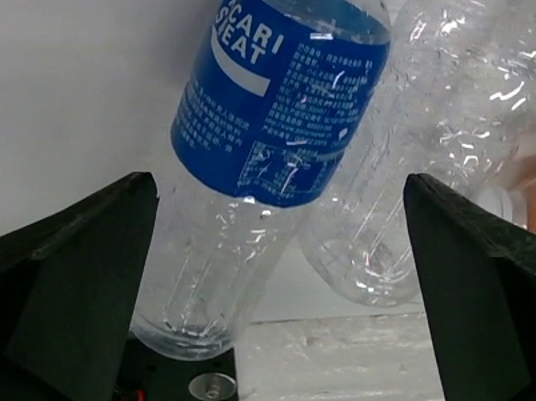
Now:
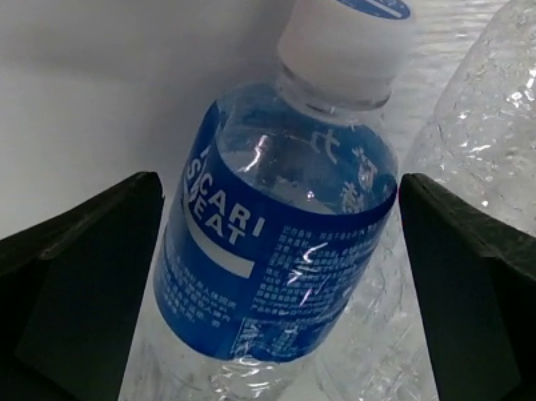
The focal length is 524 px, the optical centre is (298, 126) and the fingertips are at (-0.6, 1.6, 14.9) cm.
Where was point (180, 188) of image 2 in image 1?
[208, 34]
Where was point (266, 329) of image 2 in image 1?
[270, 159]
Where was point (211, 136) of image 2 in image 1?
out of view
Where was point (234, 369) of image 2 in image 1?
[237, 209]
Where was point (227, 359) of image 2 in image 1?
[233, 194]
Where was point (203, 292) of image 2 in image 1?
[221, 115]
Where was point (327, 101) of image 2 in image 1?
out of view
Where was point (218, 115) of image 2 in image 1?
out of view
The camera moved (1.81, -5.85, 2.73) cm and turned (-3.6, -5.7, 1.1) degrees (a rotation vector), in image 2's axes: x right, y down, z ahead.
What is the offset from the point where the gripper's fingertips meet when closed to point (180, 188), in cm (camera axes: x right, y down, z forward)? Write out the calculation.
Same point in image 1: (208, 34)
Lens distortion: small
With the camera's turn undone = (208, 34) rotated by (3.6, 5.7, -1.1) degrees = (258, 2)
Shift in y = 2 − 188 = -186 px
Pixels from centre = 2 − 126 = -124 px
Depth = (focal length × move down − pixels from centre × move ahead) / shift = (524 × (-5.85) − (-124) × 2.73) / (-186) = (-3065.4 − (-338.52)) / (-186) = -2726.88 / (-186) = 14.7 cm
Right of the camera = (x − centre x) × depth / focal length = (180 − 298) × 14.7 / 524 = -3.3 cm
Down from the camera = (y − centre y) × depth / focal length = (188 − 126) × 14.7 / 524 = 1.7 cm
Offset = (right, down, depth) − fingertips = (-3.3, 1.7, 14.7) − (-0.6, 1.6, 14.9) = (-2.7, 0.1, -0.2) cm
Between the fingers? maybe
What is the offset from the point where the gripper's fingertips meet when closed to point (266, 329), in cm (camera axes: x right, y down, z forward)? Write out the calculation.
Same point in image 1: (270, 159)
Lens distortion: small
With the camera's turn undone = (270, 159) rotated by (3.6, 5.7, -1.1) degrees = (323, 126)
Shift in y = 126 − 329 = -203 px
Pixels from centre = 126 − 126 = 0 px
Depth = (focal length × move down − pixels from centre × move ahead) / shift = (524 × (-5.85) − 0 × 2.73) / (-203) = (-3065.4 − 0) / (-203) = -3065.4 / (-203) = 15.1 cm
Right of the camera = (x − centre x) × depth / focal length = (266 − 298) × 15.1 / 524 = -0.9 cm
Down from the camera = (y − centre y) × depth / focal length = (329 − 126) × 15.1 / 524 = 5.8 cm
Offset = (right, down, depth) − fingertips = (-0.9, 5.8, 15.1) − (-0.6, 1.6, 14.9) = (-0.3, 4.2, 0.2) cm
Between the fingers? no
